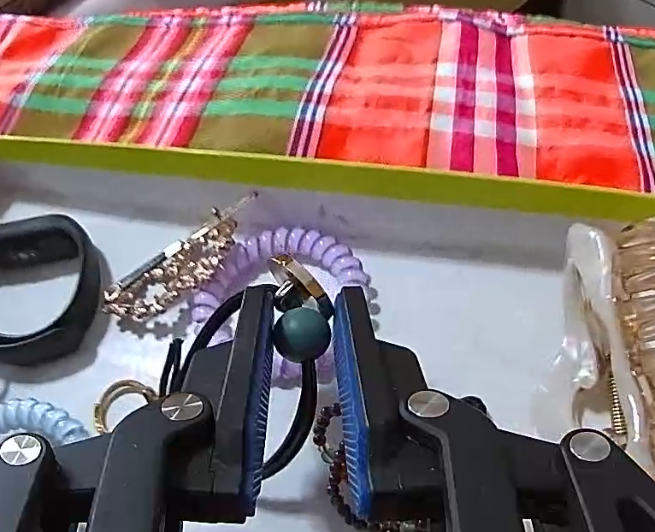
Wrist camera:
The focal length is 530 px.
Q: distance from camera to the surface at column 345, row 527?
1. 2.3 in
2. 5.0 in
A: 2
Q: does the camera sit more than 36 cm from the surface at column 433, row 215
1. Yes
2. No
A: 2
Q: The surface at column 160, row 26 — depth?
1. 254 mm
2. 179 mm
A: 1
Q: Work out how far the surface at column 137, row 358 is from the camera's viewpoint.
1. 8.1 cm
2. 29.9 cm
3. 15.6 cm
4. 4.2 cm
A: 3
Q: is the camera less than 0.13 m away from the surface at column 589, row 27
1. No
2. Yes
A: 1
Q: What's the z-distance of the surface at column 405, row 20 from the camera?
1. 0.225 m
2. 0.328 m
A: 1
